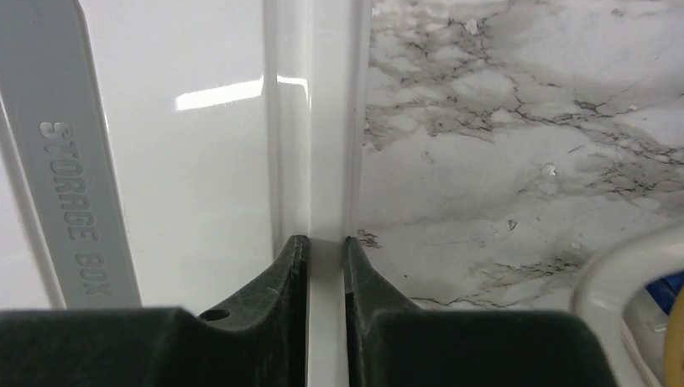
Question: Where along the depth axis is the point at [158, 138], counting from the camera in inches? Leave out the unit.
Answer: 6.0

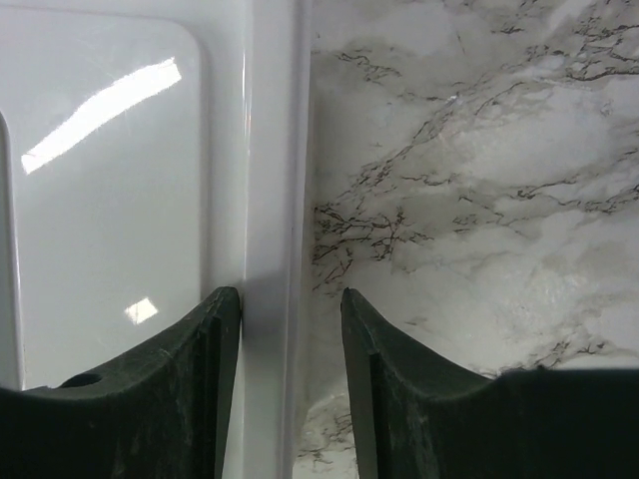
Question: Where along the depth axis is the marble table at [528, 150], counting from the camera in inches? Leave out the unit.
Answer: 10.0

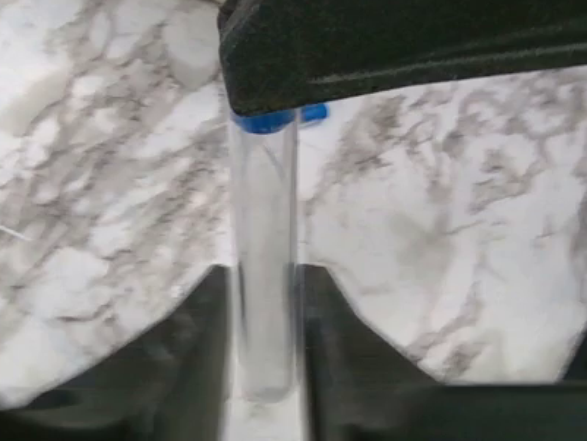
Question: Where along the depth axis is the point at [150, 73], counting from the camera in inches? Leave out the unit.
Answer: 15.8

